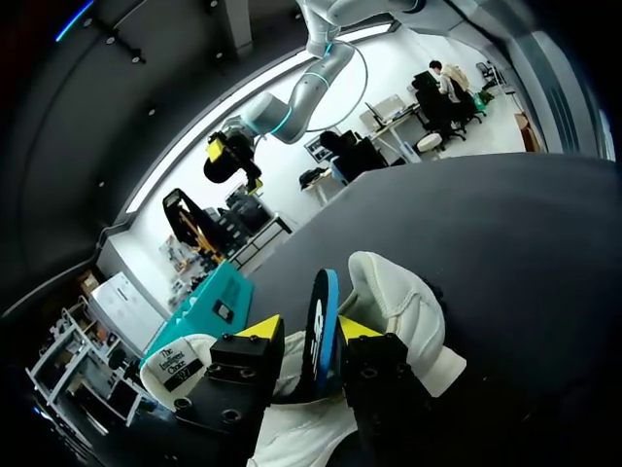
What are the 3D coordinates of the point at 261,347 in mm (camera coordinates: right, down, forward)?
(-20, 46, 76)

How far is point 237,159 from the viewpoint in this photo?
370 mm

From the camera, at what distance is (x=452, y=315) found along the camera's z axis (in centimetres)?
15.1

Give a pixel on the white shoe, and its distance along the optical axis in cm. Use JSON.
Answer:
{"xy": [398, 306], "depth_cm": 9.6}

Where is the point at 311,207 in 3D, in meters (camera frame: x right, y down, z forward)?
(0.028, -0.469, 3.105)

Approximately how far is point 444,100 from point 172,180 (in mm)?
4588

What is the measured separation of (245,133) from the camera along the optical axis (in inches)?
16.67

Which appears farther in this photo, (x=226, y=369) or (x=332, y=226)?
(x=332, y=226)

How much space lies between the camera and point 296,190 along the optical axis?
3.00 m

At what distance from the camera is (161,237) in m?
2.86

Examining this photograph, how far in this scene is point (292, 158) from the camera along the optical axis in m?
2.89

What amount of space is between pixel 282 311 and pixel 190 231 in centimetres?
227.3

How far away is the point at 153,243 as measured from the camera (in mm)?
2848

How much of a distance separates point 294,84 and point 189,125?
1805 millimetres

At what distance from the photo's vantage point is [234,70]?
2202 mm

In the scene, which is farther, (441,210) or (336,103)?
(336,103)

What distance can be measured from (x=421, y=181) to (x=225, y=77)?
10.836 feet

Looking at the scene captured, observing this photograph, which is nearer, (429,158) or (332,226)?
(332,226)
